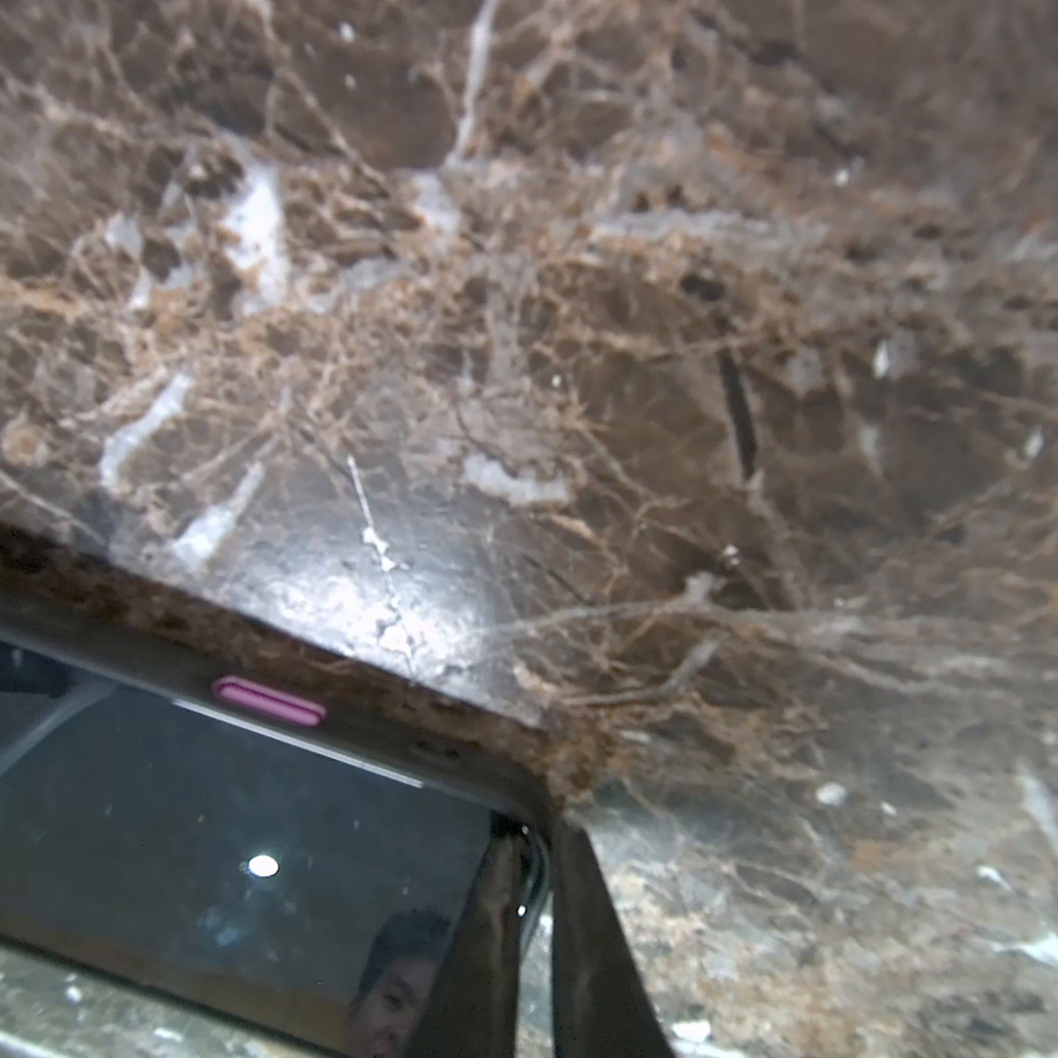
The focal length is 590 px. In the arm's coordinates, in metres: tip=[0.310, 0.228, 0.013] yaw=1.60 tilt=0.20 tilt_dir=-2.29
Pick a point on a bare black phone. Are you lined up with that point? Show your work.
Bare black phone: at (4, 765)
Where the gripper would land: (531, 861)
Gap right in the image ≈ -0.094 m
Gap up in the image ≈ 0.008 m
Image right, in the arm's axes = (cos(yaw), sin(yaw)) = (cos(1.60), sin(1.60)) = (-0.029, 1.000)
Image up, in the arm's axes = (-sin(yaw), cos(yaw)) = (-1.000, -0.029)
Move = gap right × image right + gap up × image up = -0.094 × (-0.029, 1.000) + 0.008 × (-1.000, -0.029) = (-0.005, -0.094) m
Goal = tip + move = (0.310, 0.228) + (-0.005, -0.094) = (0.305, 0.134) m
Length of the move = √((-0.005)² + (-0.094)²) = 0.094 m
Lined up (within 0.02 m)? 0.094 ≥ 0.02, so no
